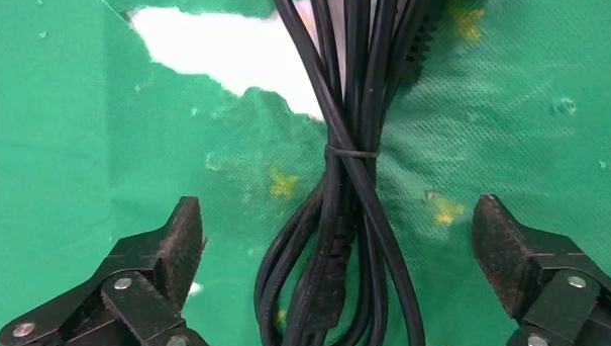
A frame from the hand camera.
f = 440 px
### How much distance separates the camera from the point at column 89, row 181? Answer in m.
0.201 meters

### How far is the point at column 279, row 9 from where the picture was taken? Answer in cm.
15.0 centimeters

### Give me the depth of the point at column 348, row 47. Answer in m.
0.140 meters

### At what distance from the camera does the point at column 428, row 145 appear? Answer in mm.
161 millimeters

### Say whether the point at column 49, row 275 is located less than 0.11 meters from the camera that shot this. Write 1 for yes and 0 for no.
0

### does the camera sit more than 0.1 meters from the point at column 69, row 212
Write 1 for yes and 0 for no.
1

